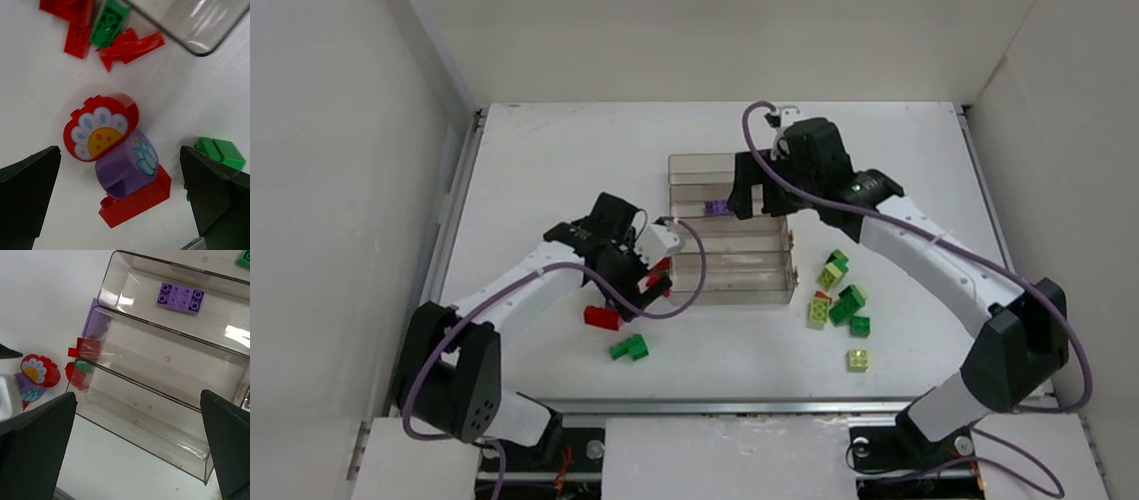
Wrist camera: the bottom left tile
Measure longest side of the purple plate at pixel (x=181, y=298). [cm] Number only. 6.4
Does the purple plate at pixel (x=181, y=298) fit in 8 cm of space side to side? Yep
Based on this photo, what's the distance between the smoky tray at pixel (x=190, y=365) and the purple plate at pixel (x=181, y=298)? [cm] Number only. 9.9
